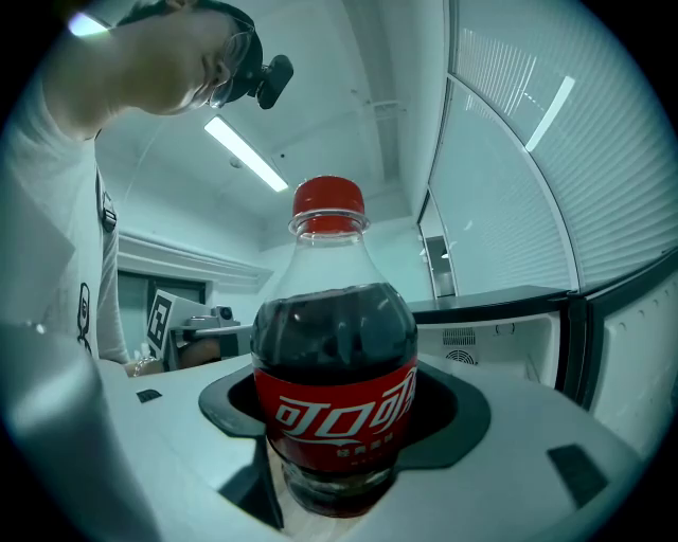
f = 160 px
How far back from the lens is pixel <462, 199>?
[1] 0.92 m
[2] 3.74 m
[3] 1.86 m
[4] 0.46 m
Answer: [1]
How far back from the lens is pixel <397, 156>?
[1] 2.26 m
[2] 1.26 m
Answer: [1]
How far back from the lens is pixel <222, 190>?
[1] 3.12 m
[2] 2.20 m
Answer: [2]
How far back from the lens is pixel <256, 167>?
[1] 1.53 m
[2] 6.22 m
[3] 0.76 m
[4] 3.09 m
Answer: [1]
How far back from the lens is pixel <196, 208>?
[1] 1.88 m
[2] 0.87 m
[3] 4.07 m
[4] 0.40 m
Answer: [1]
How far back from the lens is pixel <432, 182>?
[1] 1.39 m
[2] 2.98 m
Answer: [1]
Estimate the true distance between pixel <256, 167> and pixel <196, 208>.
[1] 1.32 m
[2] 0.70 m
Answer: [1]
